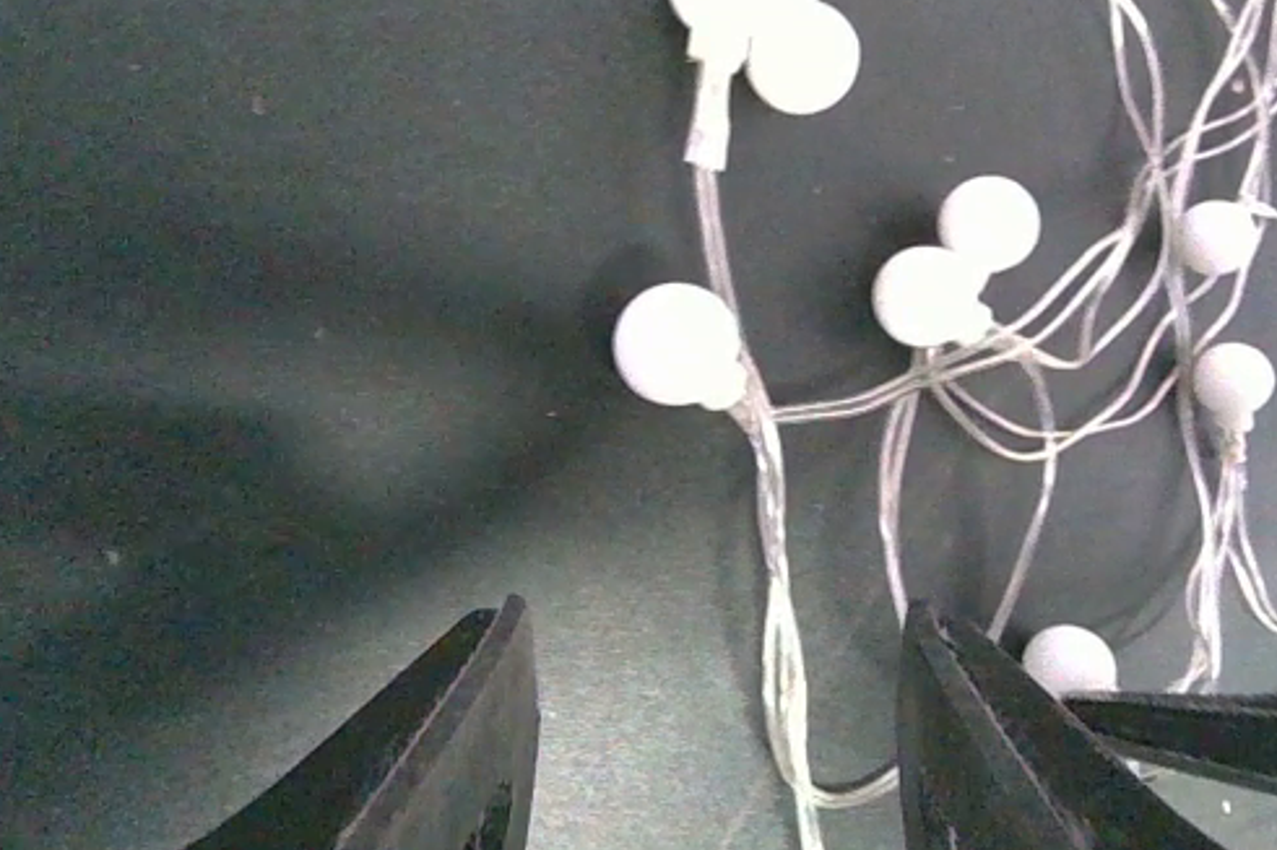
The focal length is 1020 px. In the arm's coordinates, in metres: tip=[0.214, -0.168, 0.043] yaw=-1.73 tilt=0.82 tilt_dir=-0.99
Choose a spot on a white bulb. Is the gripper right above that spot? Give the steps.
White bulb: pixel (989, 217)
Where the gripper would land: (534, 599)
Offset right in the picture ~ 0.072 m
Offset up in the picture ~ 0.053 m
Picture right, in the arm's axes = (cos(yaw), sin(yaw)) = (cos(-1.73), sin(-1.73)) = (-0.159, -0.987)
Picture up, in the arm's axes = (-sin(yaw), cos(yaw)) = (0.987, -0.159)
Move = offset right * picture right + offset up * picture up = 0.072 * (-0.159, -0.987) + 0.053 * (0.987, -0.159) = (0.041, -0.079) m
Target = tip + move = (0.214, -0.168) + (0.041, -0.079) = (0.255, -0.247) m
Length of the move = sqrt(0.041**2 + (-0.079)**2) = 0.089 m
Lined up (within 0.02 m)? 0.089 >= 0.02, so no
